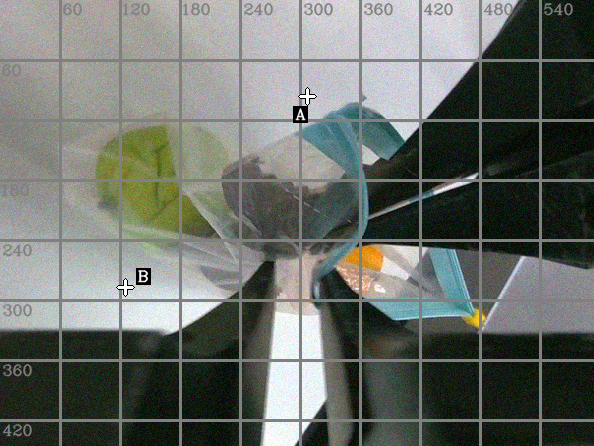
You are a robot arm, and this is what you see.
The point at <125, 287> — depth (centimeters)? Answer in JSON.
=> {"value_cm": 25.2}
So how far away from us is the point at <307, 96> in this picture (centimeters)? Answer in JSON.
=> {"value_cm": 30.1}
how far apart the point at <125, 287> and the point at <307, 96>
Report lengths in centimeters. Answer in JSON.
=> {"value_cm": 20.4}
